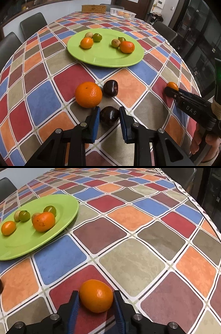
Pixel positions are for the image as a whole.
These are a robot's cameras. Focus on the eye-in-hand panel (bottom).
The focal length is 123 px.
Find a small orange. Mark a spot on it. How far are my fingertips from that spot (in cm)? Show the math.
Where the fingertips would meet: at (96, 294), depth ~ 12.9 cm
Small orange: at (95, 295), depth ~ 10.5 cm
Forward = object depth - fingertip depth = 10.5 - 12.9 = -2.4 cm
Right of the fingertips ~ -0.1 cm
Down from the fingertips ~ -0.5 cm
Total distance = sqrt(forward**2 + right**2 + down**2) = sqrt((-2.4)**2 + (-0.1)**2 + (-0.5)**2) = 2.5 cm
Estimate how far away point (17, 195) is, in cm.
47.5
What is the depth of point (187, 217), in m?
0.209
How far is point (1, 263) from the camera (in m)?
0.179
